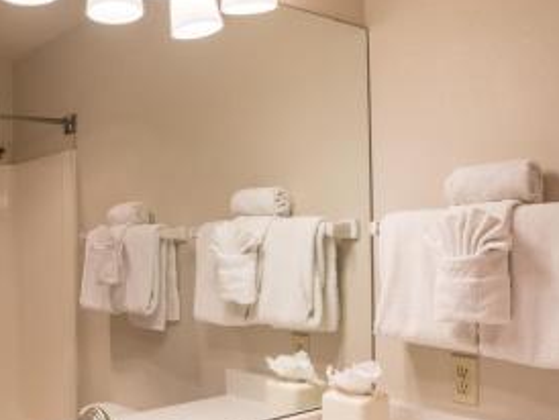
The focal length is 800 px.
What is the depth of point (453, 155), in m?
1.709
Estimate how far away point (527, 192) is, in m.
1.495
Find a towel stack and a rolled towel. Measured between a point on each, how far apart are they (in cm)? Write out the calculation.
Towel stack: pixel (504, 274), depth ≈ 147.7 cm
Rolled towel: pixel (496, 182), depth ≈ 152.9 cm
Offset in the image plane ≈ 17.3 cm
Depth offset = 152.9 - 147.7 = 5.2 cm
Straight-line distance = √(offset in the image plane² + depth offset²) = √(17.3² + 5.2²) = 18.1 cm
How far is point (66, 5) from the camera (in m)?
1.507
